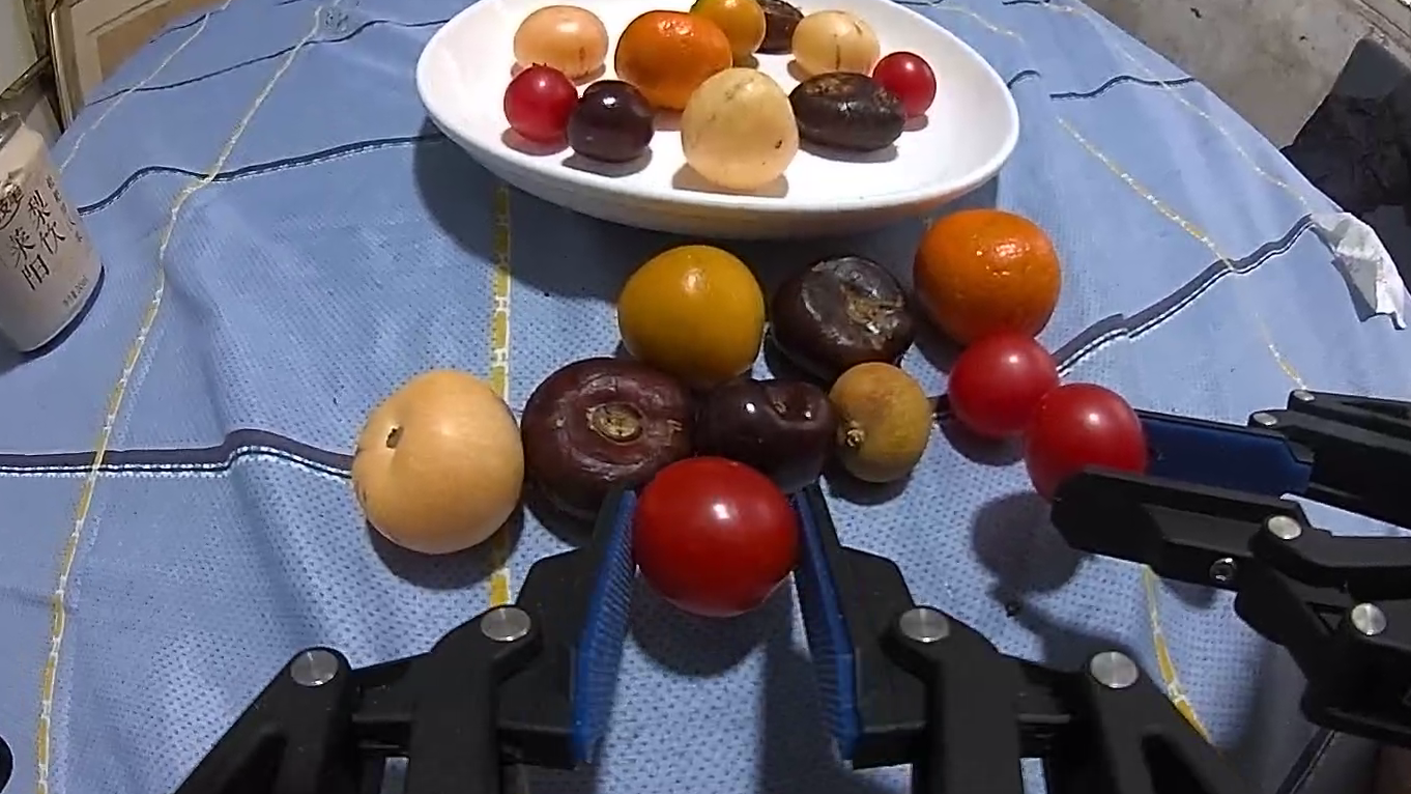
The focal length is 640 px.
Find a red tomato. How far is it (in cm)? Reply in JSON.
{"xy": [717, 534], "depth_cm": 10.4}
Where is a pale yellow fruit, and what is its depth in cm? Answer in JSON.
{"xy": [439, 461], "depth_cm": 12.0}
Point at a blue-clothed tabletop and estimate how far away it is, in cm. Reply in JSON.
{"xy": [204, 288], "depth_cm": 17.6}
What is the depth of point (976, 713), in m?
0.061
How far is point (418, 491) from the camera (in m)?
0.118
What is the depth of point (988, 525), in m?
0.148
